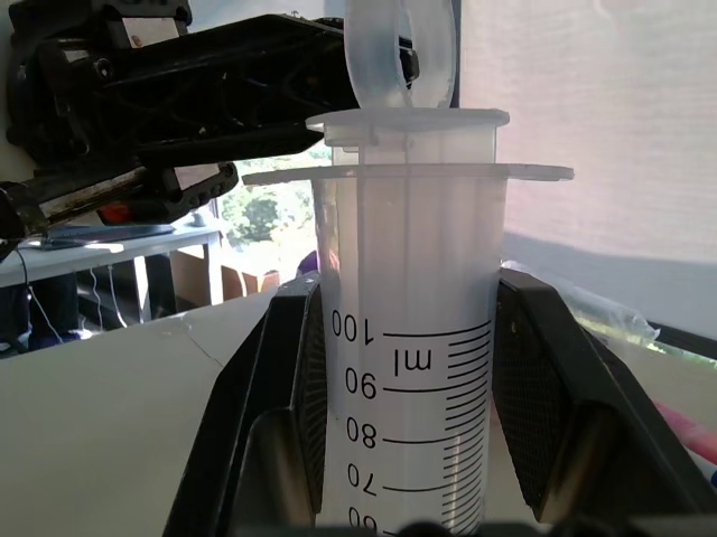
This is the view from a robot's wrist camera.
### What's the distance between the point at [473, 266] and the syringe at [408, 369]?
The direct distance between the point at [473, 266] and the syringe at [408, 369] works out to 0.02 m.

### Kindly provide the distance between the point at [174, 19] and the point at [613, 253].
Measured point to point, the point at [174, 19] and the point at [613, 253] are 0.76 m apart.

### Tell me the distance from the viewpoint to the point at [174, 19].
The distance from the camera to the point at [174, 19] is 0.13 m.

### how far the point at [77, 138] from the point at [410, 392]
The distance of the point at [77, 138] from the point at [410, 392] is about 0.10 m.

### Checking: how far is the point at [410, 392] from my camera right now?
In this image, the depth of the point at [410, 392] is roughly 0.08 m.

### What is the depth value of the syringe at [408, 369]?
The syringe at [408, 369] sits 0.08 m from the camera.

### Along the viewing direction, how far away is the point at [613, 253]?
The camera's distance to the point at [613, 253] comes out to 0.72 m.

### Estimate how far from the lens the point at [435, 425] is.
The point at [435, 425] sits 0.08 m from the camera.

